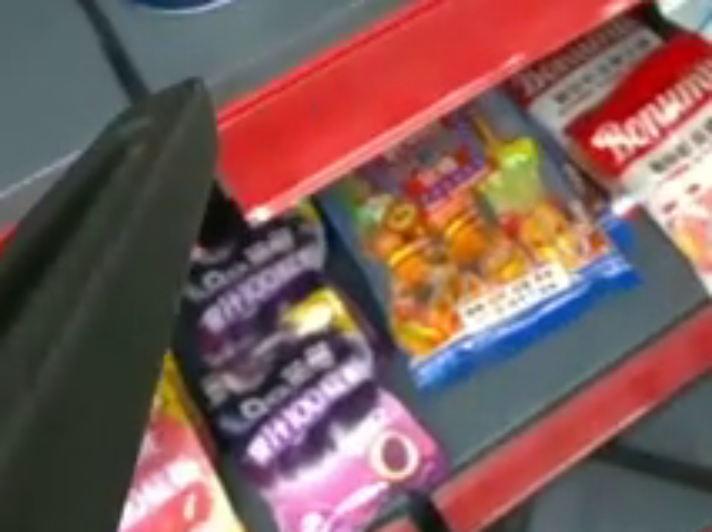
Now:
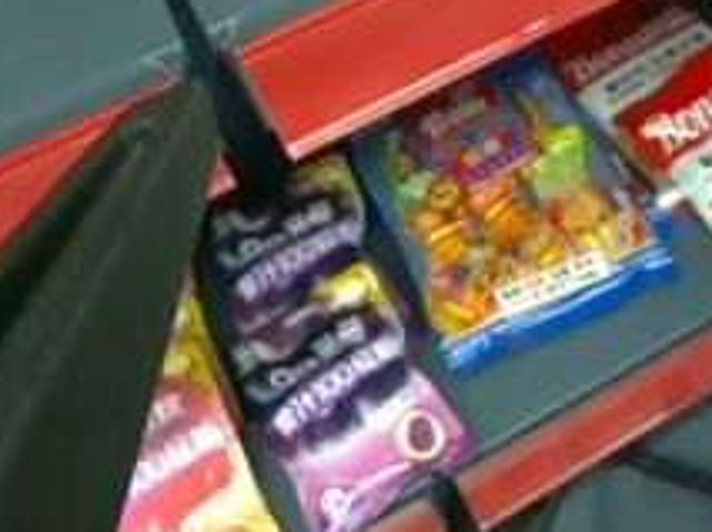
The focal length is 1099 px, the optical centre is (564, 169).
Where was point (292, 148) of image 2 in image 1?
[256, 213]
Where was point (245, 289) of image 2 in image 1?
[211, 321]
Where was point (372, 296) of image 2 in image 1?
[338, 320]
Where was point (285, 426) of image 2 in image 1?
[260, 455]
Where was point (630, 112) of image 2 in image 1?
[580, 122]
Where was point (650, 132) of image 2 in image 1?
[601, 141]
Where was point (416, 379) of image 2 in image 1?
[386, 400]
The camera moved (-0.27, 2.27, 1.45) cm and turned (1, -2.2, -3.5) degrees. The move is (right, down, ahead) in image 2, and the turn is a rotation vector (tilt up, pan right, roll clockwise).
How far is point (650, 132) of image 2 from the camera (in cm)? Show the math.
Match in image 1: (601, 141)
Lens distortion: small
With the camera's turn undone = (601, 141) rotated by (-1, 2.2, 3.5) degrees = (644, 164)
Parallax in y = 164 − 132 = 32 px
Pixels from centre = 164 − 169 = -5 px
Depth = (focal length × move down − pixels from centre × move ahead) ÷ parallax = (1099 × 2.27 − (-5) × 1.45) ÷ 32 = (2494.73 − (-7.25)) ÷ 32 = 2501.98 ÷ 32 = 78.2 cm
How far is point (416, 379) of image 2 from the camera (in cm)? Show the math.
Match in image 1: (386, 400)
Lens distortion: small
With the camera's turn undone = (386, 400) rotated by (-1, 2.2, 3.5) degrees = (414, 409)
Parallax in y = 409 − 379 = 30 px
Pixels from centre = 409 − 169 = 240 px
Depth = (focal length × move down − pixels from centre × move ahead) ÷ parallax = (1099 × 2.27 − 240 × 1.45) ÷ 30 = (2494.73 − 348) ÷ 30 = 2146.73 ÷ 30 = 71.6 cm
